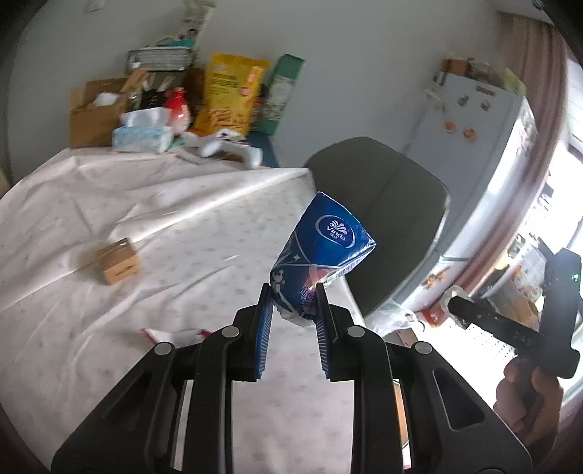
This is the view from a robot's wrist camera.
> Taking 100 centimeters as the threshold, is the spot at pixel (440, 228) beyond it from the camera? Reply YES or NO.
NO
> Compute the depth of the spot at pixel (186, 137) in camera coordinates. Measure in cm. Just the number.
50.7
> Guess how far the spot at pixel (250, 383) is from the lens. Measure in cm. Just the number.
16.0
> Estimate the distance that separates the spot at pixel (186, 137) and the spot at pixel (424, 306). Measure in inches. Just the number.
59.0
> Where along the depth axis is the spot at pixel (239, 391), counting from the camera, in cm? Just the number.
15.1
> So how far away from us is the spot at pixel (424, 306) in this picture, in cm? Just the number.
119.0
